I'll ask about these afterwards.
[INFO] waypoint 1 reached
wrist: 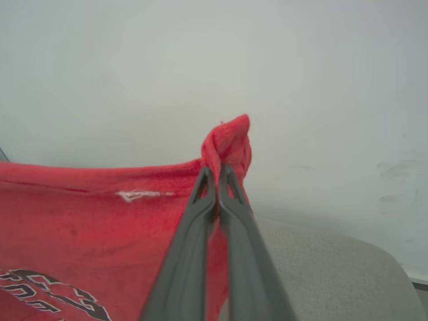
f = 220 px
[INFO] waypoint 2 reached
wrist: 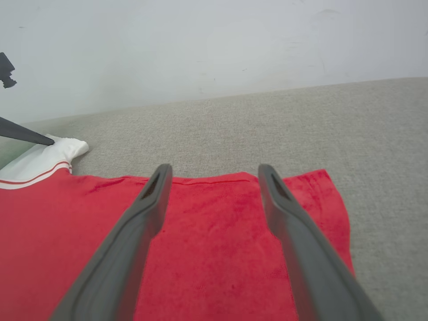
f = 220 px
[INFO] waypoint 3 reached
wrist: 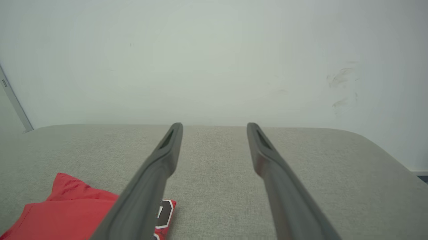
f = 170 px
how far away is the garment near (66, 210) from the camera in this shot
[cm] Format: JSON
{"result_cm": 22.4}
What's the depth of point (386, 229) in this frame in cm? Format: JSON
{"result_cm": 19.7}
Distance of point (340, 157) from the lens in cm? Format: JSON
{"result_cm": 33.1}
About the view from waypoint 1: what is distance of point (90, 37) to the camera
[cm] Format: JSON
{"result_cm": 51.2}
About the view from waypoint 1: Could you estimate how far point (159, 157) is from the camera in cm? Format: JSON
{"result_cm": 66.3}
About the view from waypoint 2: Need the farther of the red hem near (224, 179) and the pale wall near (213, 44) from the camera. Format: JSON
{"result": "pale wall"}
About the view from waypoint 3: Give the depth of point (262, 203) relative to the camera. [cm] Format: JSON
{"result_cm": 23.9}
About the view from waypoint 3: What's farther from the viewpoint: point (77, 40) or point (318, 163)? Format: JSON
{"result": "point (77, 40)"}
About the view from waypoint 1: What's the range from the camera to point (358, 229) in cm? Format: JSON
{"result_cm": 60.5}
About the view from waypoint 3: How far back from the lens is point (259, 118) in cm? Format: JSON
{"result_cm": 63.0}
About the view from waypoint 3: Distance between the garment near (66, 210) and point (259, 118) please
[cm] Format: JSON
{"result_cm": 57.9}
